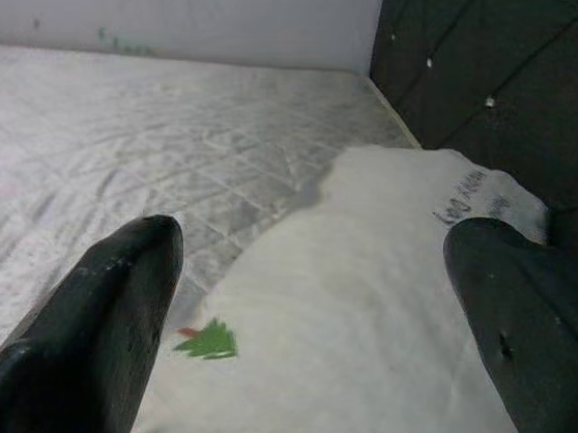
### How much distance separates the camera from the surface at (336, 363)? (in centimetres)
29.3

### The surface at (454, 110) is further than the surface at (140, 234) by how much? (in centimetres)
72.2

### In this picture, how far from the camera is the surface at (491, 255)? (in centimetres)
8.3

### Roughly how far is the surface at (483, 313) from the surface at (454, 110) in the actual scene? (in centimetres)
80.1

